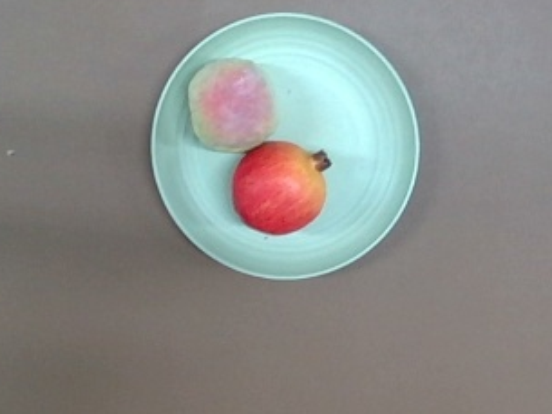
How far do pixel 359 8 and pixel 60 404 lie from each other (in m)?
0.453

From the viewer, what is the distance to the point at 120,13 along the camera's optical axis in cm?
61.2

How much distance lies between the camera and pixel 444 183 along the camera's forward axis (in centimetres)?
62.9

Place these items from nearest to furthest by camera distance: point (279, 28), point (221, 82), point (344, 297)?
1. point (221, 82)
2. point (279, 28)
3. point (344, 297)

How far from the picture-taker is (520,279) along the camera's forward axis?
2.103 feet

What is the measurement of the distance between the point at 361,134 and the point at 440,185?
0.087 m

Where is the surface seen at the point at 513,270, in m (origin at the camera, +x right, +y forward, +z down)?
(0.223, 0.639, 0.060)

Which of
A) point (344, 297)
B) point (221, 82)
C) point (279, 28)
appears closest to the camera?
point (221, 82)

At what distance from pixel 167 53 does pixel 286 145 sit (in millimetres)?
133

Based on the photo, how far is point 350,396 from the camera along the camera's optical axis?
0.665 meters

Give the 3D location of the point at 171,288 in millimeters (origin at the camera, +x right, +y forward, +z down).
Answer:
(-94, 652, 74)

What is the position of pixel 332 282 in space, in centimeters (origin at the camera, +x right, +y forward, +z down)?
(5.3, 64.7, 7.0)

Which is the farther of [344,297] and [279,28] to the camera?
[344,297]

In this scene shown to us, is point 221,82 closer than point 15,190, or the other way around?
point 221,82

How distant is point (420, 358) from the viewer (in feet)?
2.155

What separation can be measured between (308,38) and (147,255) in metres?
0.241

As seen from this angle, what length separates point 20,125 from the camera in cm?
63.0

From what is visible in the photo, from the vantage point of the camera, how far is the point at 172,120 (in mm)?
614

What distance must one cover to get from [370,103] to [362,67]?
0.032 meters

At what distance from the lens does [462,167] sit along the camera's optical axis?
24.64 inches

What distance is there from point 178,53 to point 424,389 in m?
0.385

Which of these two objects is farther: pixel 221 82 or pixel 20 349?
pixel 20 349

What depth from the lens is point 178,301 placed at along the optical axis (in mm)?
654
